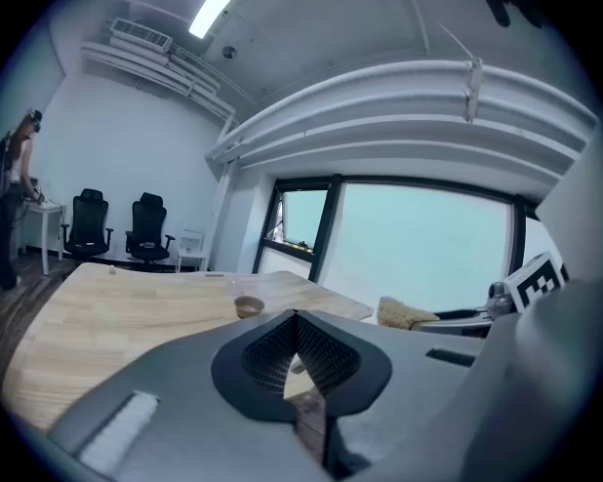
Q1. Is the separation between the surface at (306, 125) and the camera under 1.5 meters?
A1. Yes.

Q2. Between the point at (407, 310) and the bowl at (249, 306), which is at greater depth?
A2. The bowl.

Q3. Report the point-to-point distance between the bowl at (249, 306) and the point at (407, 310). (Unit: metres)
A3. 0.54 meters.

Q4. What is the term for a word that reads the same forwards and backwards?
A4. Such a word is called a palindrome.

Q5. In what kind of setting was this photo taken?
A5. It was taken indoors, in a room with white walls and exposed pipes near the ceiling.

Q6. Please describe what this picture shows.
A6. The picture shows a wide-angle view from behind a dark gripper facing a table, with chairs, a standing person, windows and overhead pipes in the room beyond.

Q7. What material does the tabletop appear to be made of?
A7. Light-coloured wood

